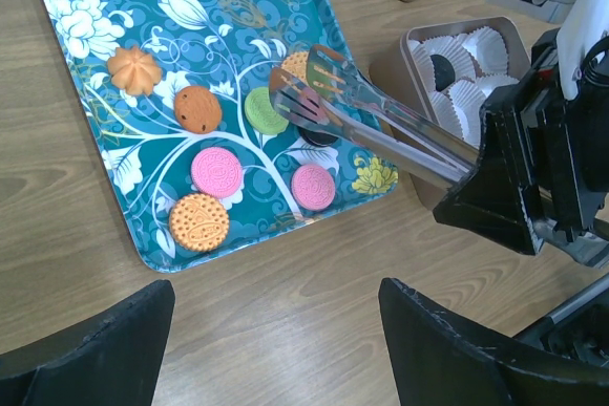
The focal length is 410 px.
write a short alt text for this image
metal tongs on a robot arm above a tray of colorful cookies.
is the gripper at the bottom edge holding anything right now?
no, its two dark fingers are open with nothing between them.
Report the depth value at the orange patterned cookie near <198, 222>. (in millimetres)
331
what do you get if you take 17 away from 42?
25
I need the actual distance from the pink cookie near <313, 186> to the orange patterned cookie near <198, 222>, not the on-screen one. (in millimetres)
117
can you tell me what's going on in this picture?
a robot arm with metal tongs reaches over a floral tray of assorted cookies on a wooden surface, with a container of paper liners nearby.
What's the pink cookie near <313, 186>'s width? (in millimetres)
44
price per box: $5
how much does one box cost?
$5
